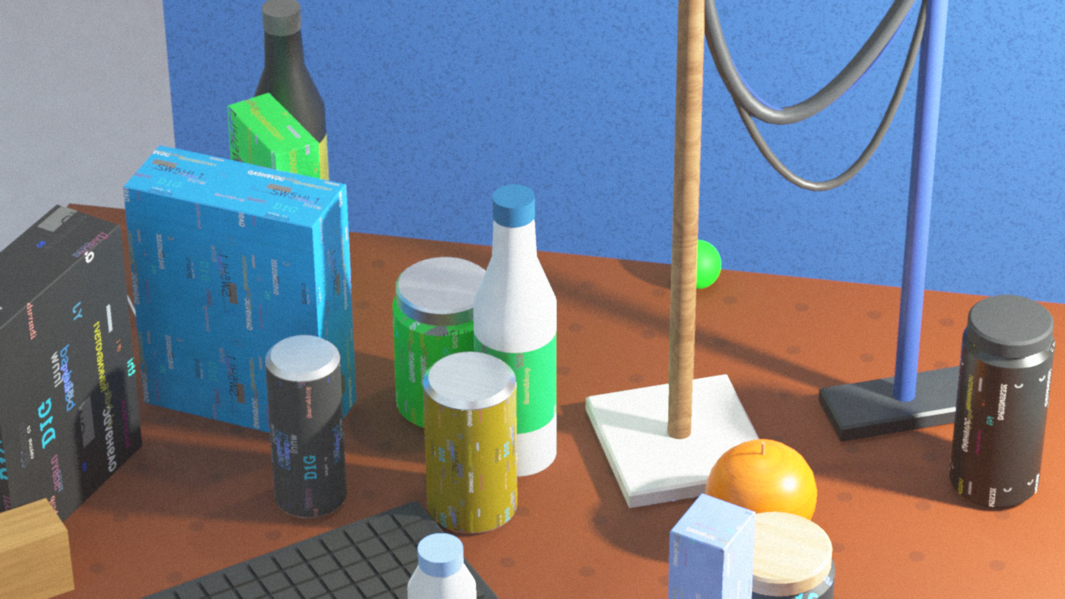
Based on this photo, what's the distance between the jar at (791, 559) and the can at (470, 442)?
Approximately 0.9 feet.

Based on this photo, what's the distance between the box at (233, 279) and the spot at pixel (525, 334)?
Approximately 0.7 feet.

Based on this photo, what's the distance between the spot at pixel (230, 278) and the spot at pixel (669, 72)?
Approximately 2.2 feet.

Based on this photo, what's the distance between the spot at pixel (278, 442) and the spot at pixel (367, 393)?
Approximately 0.6 feet.

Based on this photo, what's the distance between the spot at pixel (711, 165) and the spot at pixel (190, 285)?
Approximately 2.3 feet.

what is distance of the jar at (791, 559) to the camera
Approximately 6.8 feet.

